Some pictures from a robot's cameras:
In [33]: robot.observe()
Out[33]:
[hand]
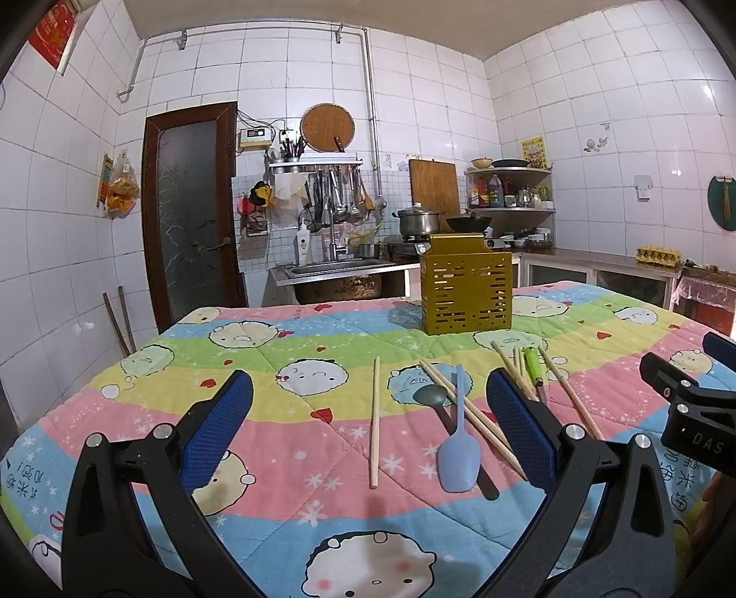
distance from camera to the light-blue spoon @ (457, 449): 0.19 m.
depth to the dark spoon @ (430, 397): 0.28 m.
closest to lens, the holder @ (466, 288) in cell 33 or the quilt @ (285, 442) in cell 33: The quilt.
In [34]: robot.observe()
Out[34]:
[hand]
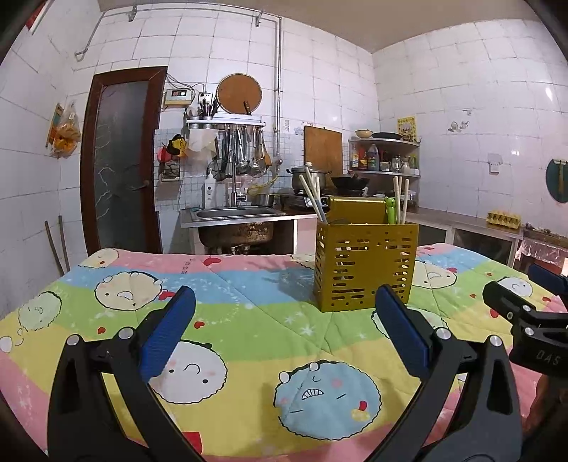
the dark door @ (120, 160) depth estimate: 1.20 m.
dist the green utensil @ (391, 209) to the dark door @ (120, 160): 1.66 m.
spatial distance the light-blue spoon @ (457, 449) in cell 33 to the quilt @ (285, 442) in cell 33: 0.15 m.
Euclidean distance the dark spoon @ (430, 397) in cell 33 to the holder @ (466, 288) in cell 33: 0.22 m.
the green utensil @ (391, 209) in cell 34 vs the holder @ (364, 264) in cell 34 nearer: The holder.
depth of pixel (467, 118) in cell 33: 2.05 m.
